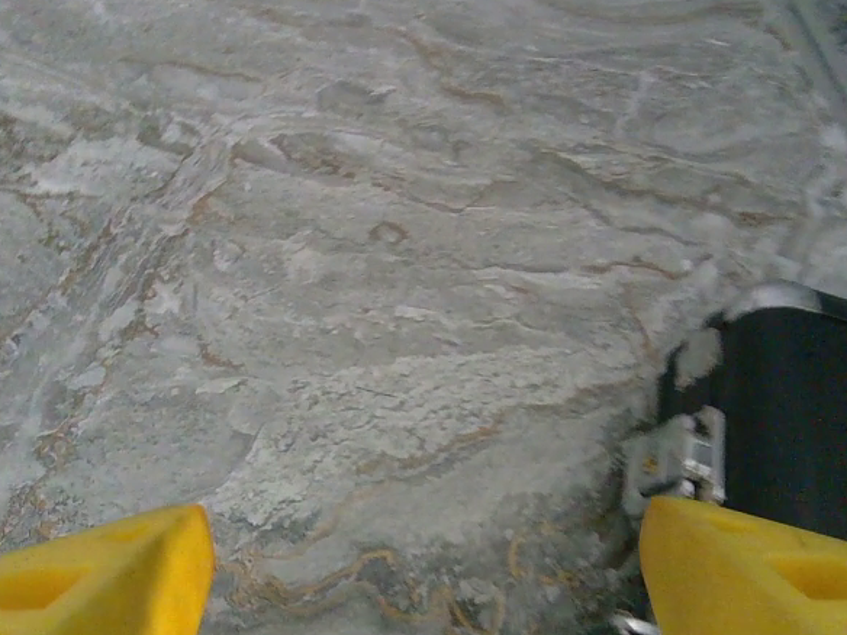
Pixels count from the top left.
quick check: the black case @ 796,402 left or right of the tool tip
Right.
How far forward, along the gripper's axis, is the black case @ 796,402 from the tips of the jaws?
4.3 cm.
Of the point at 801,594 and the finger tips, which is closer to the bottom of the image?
The point at 801,594.
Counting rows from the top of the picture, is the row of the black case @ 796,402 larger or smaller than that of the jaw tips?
Smaller.
